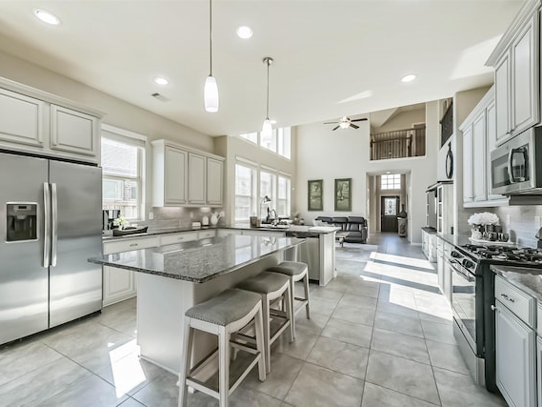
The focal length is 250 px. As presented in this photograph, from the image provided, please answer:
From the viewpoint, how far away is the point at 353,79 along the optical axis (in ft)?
10.3

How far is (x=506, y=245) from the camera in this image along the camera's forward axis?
248 cm

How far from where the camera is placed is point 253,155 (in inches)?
271

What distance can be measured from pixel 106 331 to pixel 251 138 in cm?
552

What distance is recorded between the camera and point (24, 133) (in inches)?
89.2

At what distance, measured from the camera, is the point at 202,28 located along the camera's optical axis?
217 cm

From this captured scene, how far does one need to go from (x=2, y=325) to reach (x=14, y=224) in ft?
2.87

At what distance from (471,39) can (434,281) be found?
346 cm

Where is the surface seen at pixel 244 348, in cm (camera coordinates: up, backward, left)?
(-109, -186, 20)

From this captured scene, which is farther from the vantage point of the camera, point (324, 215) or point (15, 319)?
point (324, 215)

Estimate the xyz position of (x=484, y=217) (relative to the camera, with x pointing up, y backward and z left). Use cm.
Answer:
(-16, -289, -239)

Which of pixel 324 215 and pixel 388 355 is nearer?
pixel 388 355

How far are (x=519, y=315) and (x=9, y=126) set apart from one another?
13.3ft

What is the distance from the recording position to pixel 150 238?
3.51 metres

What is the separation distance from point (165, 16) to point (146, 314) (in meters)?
2.44

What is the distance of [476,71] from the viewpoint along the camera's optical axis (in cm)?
300

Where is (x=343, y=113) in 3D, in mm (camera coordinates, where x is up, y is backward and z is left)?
(1558, -4370, -1250)

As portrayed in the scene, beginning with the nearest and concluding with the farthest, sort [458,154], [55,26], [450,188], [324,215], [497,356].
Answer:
[497,356] < [55,26] < [458,154] < [450,188] < [324,215]

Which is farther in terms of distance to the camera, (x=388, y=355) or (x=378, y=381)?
(x=388, y=355)

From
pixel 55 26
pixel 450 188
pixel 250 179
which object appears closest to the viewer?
pixel 55 26

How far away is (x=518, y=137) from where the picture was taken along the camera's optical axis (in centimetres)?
184

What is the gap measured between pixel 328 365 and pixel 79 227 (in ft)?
9.07

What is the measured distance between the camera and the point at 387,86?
334cm
